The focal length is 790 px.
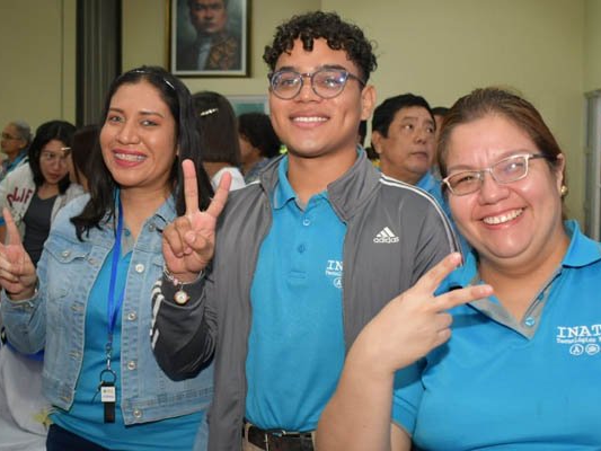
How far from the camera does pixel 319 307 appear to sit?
5.46ft

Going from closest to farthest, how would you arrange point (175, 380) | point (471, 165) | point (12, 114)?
point (471, 165) → point (175, 380) → point (12, 114)

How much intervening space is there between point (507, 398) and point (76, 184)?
11.5 ft

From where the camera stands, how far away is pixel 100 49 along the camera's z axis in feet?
31.2

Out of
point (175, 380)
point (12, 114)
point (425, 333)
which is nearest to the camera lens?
point (425, 333)

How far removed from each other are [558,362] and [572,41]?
9.81 meters

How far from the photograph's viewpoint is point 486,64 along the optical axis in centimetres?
1032

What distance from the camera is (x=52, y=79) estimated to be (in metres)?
7.76

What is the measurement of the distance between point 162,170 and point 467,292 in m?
1.12

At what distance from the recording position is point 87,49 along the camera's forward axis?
8.87 m

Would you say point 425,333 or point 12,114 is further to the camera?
point 12,114

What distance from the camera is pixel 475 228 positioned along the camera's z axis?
1.52 metres

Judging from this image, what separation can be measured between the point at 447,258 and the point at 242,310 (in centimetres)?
59

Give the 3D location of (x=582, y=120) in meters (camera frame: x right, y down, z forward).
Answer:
(3.73, -1.40, 10.42)

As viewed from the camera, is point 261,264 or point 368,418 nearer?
point 368,418

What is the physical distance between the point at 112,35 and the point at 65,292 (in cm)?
888

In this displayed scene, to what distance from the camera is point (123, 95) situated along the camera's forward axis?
2.14m

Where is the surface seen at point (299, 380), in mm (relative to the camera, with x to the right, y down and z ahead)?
(-2, 324, 1645)

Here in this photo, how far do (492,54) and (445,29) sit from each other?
2.25 ft

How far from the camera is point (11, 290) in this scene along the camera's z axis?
6.69 ft

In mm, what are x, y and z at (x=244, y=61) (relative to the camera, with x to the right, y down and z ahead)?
(-779, -2266, 10867)

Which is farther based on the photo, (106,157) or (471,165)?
(106,157)

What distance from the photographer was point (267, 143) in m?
4.30
